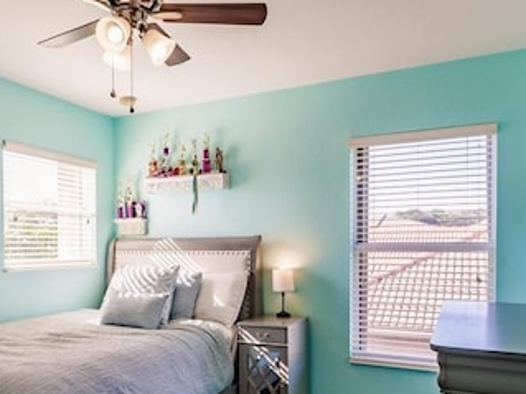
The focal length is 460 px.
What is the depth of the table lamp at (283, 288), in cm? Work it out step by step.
Opposite edges: (283, 267), (283, 318)
Physical size ~ 38.3 cm
Size in the image = 318 - 267 = 51 px
Distance = focal length * physical size / size in the image = 460 * 38.3 / 51 = 345.5 cm
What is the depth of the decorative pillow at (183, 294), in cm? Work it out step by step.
Opposite edges: (191, 269), (181, 319)
Physical size ~ 39.4 cm
Size in the image = sqrt((191 - 181)**2 + (319 - 269)**2) = 51 px
Distance = focal length * physical size / size in the image = 460 * 39.4 / 51 = 355.4 cm
